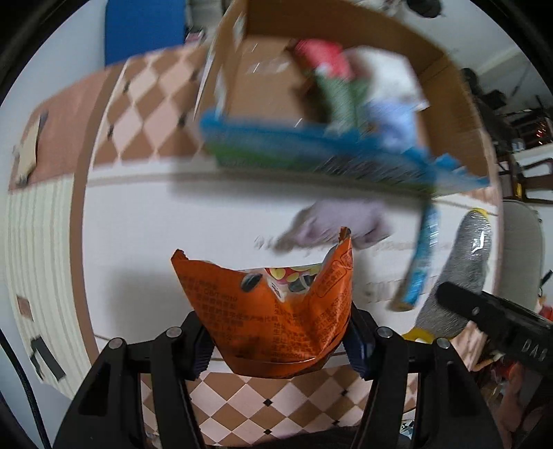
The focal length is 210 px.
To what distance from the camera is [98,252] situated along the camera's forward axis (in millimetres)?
203

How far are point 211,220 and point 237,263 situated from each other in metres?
0.054

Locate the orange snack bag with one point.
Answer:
(273,311)

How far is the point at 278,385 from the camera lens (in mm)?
229

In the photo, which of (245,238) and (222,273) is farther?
(245,238)

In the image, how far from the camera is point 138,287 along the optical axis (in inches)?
8.28

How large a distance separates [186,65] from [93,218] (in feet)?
0.824

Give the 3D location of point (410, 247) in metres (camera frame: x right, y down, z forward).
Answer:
(0.186, 0.021, 0.256)

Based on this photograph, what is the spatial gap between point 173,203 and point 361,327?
0.218 metres

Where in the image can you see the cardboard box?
(446, 104)

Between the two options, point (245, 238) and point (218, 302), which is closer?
point (218, 302)

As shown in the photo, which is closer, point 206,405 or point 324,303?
point 324,303

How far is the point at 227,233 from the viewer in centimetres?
22.5

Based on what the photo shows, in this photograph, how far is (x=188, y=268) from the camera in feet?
0.248

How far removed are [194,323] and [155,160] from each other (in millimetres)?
215

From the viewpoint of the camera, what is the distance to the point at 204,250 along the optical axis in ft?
0.727

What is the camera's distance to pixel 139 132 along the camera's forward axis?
0.212m

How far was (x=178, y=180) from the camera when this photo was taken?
8.63 inches

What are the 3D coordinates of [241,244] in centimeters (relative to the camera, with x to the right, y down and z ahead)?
(-3.8, 1.3, 22.7)
